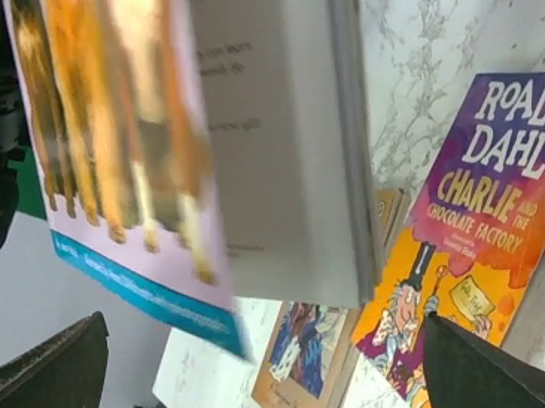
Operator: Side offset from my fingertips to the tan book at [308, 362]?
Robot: right: 3.2 cm
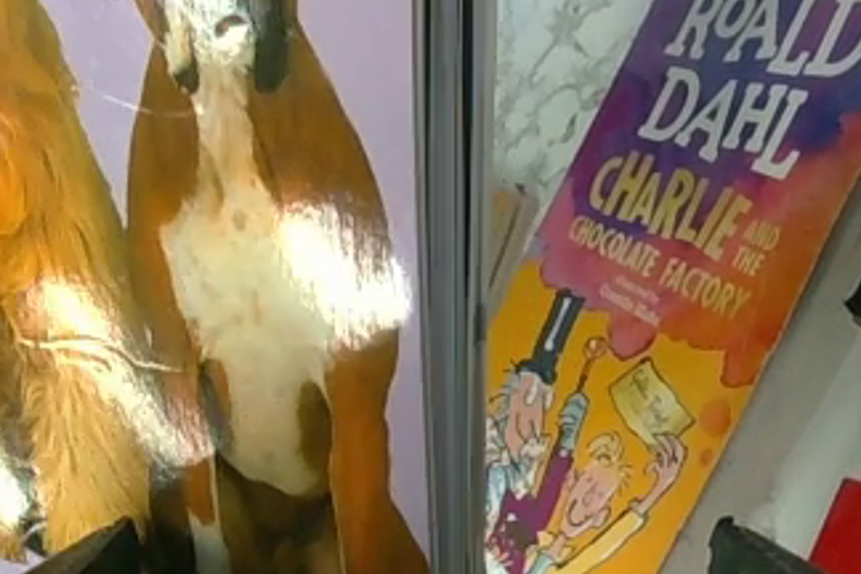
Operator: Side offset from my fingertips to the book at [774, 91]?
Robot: right: 9.6 cm
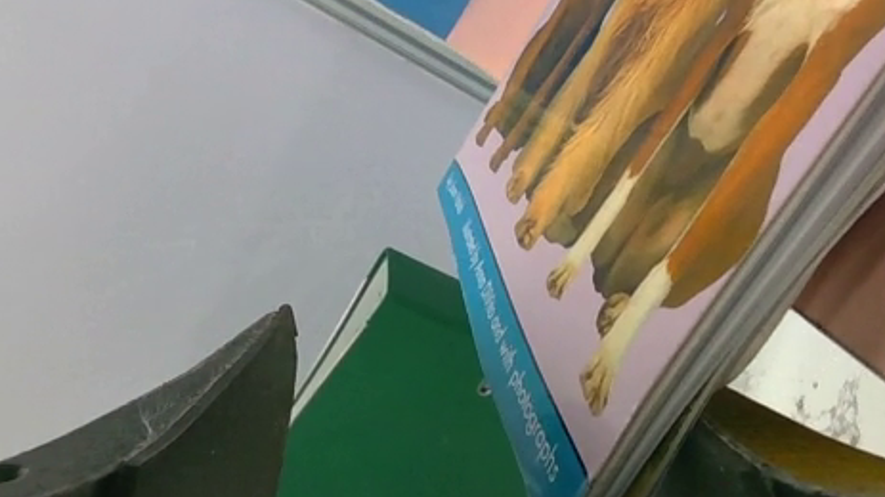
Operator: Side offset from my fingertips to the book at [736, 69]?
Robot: right: 4.3 cm
